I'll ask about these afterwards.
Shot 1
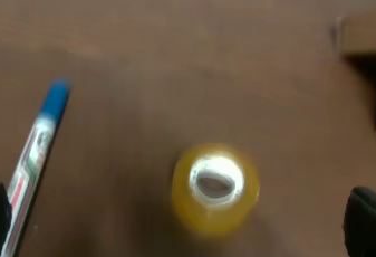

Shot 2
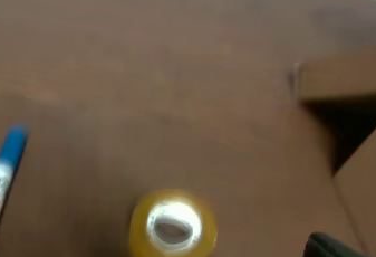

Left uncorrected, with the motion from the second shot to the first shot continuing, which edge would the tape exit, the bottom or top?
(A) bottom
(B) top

B

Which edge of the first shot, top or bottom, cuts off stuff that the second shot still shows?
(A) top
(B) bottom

A

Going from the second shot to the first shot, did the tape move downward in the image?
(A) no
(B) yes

A

